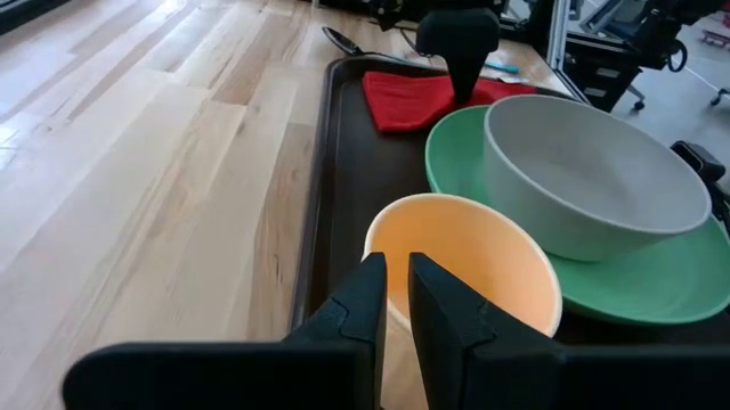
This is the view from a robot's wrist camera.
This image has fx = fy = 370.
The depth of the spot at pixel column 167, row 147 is 12.6 inches.
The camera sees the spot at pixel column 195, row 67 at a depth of 16.8 inches.
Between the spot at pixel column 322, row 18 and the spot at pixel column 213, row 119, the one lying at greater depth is the spot at pixel column 322, row 18.
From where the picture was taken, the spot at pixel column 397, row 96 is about 17.3 inches away.
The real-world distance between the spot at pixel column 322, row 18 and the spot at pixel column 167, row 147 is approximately 16.1 inches.
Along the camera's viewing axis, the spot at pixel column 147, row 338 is 8.0 inches out.
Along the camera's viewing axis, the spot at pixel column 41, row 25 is 17.2 inches out.
